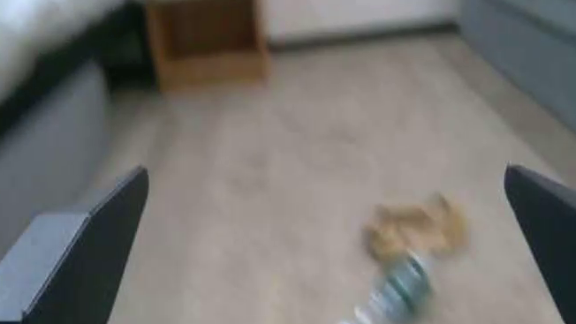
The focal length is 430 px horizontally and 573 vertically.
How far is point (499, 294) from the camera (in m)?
0.68
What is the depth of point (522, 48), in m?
1.25
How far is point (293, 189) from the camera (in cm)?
99.6
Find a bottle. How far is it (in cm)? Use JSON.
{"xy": [398, 294], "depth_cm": 62.5}
